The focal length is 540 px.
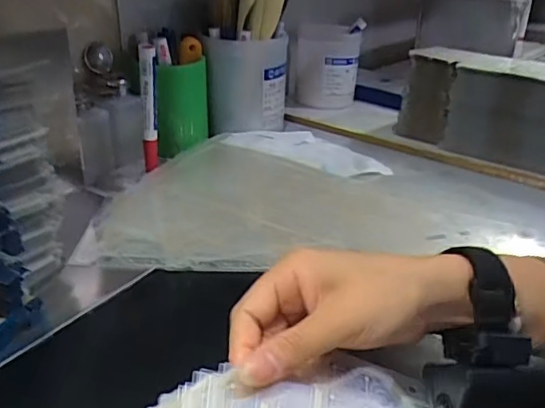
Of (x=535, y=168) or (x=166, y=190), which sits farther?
(x=535, y=168)

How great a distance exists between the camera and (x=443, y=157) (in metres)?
0.705

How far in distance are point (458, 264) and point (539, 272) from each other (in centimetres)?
5.9

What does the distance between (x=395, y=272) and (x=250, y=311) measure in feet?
0.263

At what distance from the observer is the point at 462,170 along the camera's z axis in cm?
67.1

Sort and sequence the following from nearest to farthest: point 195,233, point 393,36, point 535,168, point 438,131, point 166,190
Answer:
1. point 195,233
2. point 166,190
3. point 535,168
4. point 438,131
5. point 393,36

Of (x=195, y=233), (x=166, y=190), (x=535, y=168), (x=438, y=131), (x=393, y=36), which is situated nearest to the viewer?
(x=195, y=233)

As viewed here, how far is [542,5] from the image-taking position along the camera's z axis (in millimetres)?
1418

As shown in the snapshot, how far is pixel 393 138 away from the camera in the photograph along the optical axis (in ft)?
2.517

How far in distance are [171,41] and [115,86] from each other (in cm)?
9.5

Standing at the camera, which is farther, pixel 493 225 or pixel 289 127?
pixel 289 127

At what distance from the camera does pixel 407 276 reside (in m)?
0.290

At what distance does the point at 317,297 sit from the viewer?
288 millimetres

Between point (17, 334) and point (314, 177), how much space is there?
0.348 metres

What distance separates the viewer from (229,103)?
2.295ft

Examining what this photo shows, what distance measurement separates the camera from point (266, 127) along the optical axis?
2.393 feet

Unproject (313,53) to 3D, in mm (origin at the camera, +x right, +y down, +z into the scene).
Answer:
(63, -234, 846)

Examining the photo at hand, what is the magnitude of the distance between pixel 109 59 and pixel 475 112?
1.505 feet

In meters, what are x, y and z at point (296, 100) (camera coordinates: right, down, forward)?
(0.041, -0.175, 0.921)

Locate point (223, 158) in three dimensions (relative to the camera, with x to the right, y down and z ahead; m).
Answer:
(-0.059, -0.053, 0.644)

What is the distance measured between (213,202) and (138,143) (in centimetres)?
14.4

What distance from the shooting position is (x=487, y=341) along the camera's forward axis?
0.284 metres

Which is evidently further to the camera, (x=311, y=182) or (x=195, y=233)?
(x=311, y=182)
